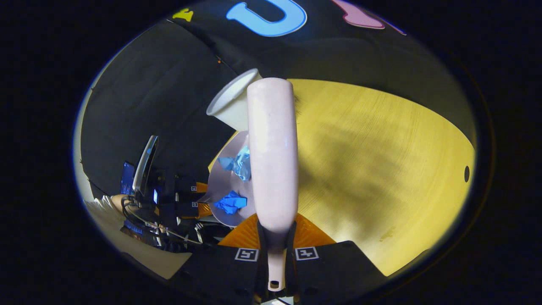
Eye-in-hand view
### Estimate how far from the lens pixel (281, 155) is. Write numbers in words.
nine centimetres

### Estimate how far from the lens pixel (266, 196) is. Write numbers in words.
ten centimetres

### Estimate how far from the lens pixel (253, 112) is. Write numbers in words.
nine centimetres

